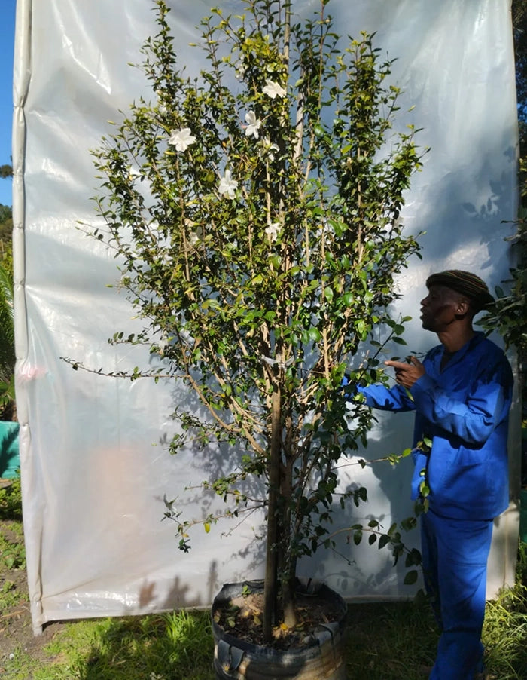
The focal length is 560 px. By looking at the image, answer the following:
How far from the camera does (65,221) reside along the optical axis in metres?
2.88

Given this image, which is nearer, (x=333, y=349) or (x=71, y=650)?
(x=333, y=349)

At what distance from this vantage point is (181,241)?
202 centimetres

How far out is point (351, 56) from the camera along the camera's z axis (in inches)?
103

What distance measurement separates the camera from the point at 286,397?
80.9 inches

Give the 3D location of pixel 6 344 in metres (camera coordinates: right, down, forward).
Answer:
(-2.32, 0.04, 5.05)

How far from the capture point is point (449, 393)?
2.11 m

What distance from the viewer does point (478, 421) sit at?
1997 mm

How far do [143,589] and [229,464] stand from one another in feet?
2.73

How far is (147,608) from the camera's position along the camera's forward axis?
3.05m

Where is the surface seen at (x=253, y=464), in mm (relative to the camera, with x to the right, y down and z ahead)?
(-40, 492, 2227)

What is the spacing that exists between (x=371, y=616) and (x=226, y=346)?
193 centimetres

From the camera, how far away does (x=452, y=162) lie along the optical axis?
2.88 metres

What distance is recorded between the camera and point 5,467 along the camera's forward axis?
455 cm

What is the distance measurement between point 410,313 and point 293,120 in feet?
3.76

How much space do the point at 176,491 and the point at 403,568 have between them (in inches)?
50.8

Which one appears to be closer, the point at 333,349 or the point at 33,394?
the point at 333,349

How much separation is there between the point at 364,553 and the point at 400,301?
4.51 feet

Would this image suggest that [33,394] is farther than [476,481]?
Yes

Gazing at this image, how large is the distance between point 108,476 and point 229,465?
2.12 ft

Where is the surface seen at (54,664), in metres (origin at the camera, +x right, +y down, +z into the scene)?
(-1.02, 1.59, 2.74)
